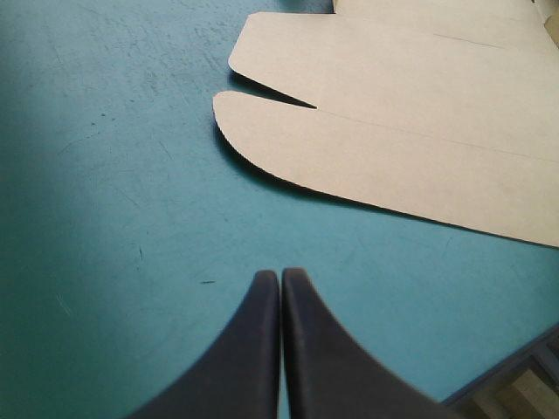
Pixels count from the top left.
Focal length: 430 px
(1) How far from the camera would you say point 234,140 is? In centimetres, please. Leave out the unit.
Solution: 37.5
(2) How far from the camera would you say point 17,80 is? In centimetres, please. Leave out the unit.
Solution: 39.9
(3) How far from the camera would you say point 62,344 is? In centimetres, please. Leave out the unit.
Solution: 24.9
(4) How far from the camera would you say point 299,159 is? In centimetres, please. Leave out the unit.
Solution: 36.8
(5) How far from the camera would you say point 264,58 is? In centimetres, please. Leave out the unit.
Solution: 46.3
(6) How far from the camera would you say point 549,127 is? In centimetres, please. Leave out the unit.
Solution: 43.1
